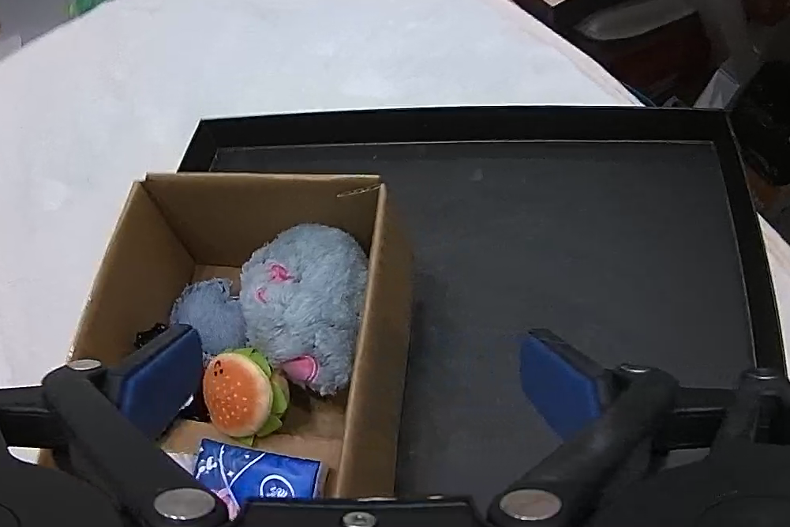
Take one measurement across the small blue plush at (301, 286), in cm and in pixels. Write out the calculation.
Real size ≈ 8.9 cm
Edges: (287, 378), (312, 223)
Size in pixels = √((312 - 287)² + (378 - 223)²) = 157 px
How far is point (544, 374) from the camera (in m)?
0.11
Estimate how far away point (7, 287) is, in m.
0.45
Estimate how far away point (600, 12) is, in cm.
54.6
